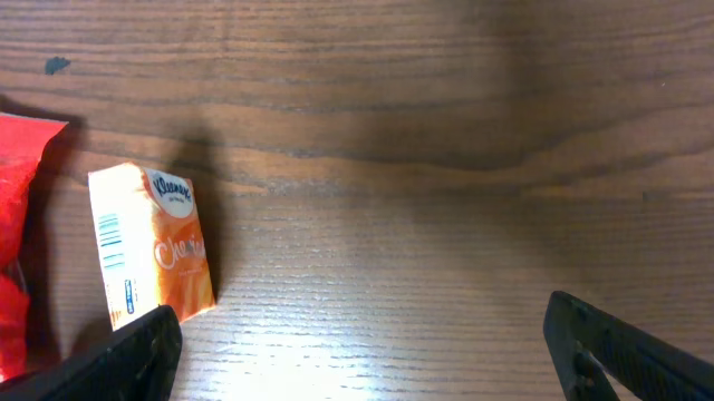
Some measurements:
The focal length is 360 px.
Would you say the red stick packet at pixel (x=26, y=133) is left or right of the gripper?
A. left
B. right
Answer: A.
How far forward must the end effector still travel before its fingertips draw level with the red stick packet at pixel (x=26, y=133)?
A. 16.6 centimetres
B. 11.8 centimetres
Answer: B.
